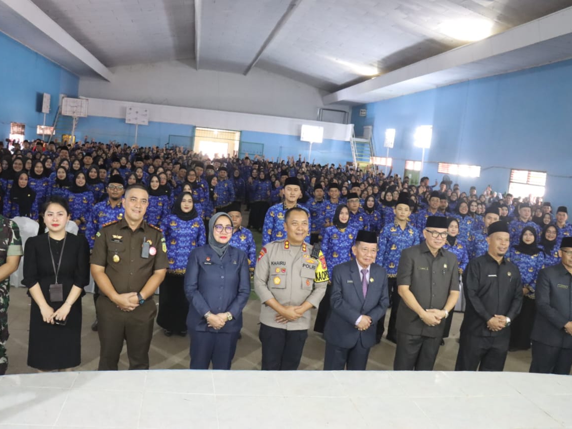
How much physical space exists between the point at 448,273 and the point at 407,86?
15.1 m

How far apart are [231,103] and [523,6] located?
57.2ft

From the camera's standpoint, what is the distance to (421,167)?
17.7m

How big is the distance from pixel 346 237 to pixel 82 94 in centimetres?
2282

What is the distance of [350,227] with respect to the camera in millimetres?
5015

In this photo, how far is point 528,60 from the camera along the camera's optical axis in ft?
39.1

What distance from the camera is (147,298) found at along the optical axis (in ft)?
10.6

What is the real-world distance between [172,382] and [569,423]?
185 centimetres

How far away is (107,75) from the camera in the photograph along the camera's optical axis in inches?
910

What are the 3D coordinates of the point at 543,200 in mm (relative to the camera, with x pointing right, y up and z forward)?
(6257, 330, 11826)

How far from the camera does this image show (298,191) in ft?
15.3

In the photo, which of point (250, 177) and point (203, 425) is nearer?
point (203, 425)

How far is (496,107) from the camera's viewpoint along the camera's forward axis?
46.1 ft

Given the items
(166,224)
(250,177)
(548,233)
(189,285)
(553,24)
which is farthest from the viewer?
(250,177)

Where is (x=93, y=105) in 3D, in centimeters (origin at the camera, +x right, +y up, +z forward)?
(-921, 521, 2288)

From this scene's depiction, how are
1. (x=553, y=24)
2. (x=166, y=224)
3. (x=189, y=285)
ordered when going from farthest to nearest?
(x=553, y=24) → (x=166, y=224) → (x=189, y=285)

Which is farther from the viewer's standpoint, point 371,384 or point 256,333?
point 256,333

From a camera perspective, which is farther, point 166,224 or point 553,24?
point 553,24

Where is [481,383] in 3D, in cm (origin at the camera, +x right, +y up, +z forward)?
(105, -91, 260)

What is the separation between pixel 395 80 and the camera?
671 inches

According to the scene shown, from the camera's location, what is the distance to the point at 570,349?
156 inches

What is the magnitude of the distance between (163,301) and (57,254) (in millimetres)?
1760

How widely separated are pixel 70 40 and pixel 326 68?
10.4 m
